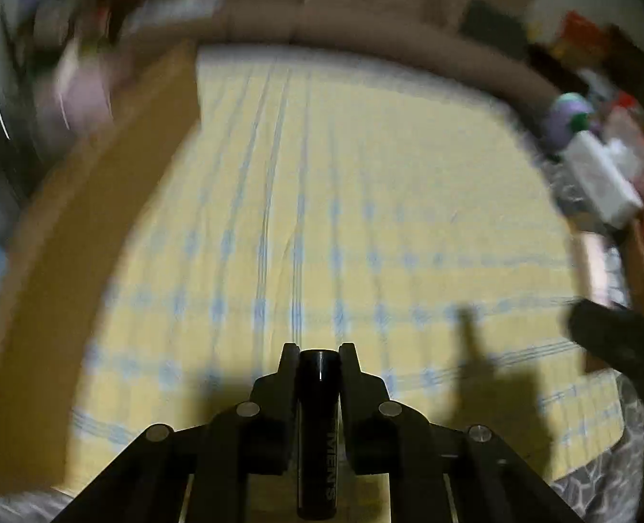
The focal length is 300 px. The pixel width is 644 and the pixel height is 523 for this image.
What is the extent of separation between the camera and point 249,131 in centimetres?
28.5

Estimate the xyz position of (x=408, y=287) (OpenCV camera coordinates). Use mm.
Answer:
(66, 20, 220)

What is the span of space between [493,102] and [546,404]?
555 mm

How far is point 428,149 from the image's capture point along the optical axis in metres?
0.317

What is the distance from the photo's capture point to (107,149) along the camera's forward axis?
15.1 centimetres

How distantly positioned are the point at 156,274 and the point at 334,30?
92.1 centimetres

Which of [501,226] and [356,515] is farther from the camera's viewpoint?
[501,226]

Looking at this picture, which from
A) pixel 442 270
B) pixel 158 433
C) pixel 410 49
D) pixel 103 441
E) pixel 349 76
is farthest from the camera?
pixel 410 49

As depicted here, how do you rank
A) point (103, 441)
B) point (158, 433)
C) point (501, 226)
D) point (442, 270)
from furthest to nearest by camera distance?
point (501, 226) → point (442, 270) → point (103, 441) → point (158, 433)

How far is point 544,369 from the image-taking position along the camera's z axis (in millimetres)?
199

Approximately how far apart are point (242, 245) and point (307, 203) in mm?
66

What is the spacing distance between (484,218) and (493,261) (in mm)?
51

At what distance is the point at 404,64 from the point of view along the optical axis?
32.10 inches

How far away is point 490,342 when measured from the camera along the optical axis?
206mm

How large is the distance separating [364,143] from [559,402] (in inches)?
12.88

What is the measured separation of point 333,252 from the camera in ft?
0.737

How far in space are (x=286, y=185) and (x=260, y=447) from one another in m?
0.219

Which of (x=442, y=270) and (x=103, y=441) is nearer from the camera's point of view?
(x=103, y=441)

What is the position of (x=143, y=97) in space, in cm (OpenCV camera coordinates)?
(-13.6, -13.0, 17.4)

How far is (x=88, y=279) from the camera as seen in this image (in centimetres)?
15.8

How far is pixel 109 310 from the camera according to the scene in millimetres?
171

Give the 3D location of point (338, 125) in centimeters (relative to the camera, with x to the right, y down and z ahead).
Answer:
(1.9, -15.4, 31.2)

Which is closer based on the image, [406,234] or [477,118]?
[406,234]
